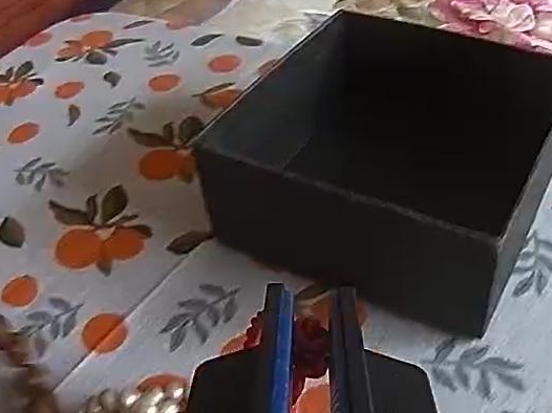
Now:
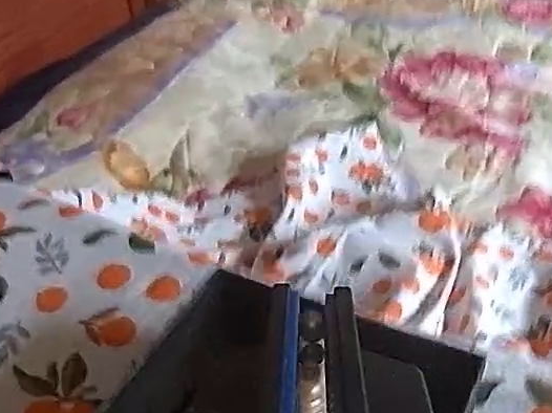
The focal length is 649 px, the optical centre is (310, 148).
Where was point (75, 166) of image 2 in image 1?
hidden
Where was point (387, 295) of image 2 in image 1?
hidden
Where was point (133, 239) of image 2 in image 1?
[241, 39]
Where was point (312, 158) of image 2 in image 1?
hidden
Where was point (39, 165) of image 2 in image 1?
hidden
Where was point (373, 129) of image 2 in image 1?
hidden
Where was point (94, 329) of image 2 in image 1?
[209, 98]
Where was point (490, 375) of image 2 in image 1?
out of view
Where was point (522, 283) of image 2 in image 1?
out of view
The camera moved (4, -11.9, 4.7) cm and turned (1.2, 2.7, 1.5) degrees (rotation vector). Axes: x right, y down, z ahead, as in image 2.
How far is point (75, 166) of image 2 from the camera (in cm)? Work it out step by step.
Match in image 1: hidden, so can't triangulate
Estimated depth ≈ 83.1 cm
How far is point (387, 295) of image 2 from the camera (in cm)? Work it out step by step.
Match in image 1: hidden, so can't triangulate
Estimated depth ≈ 61.5 cm
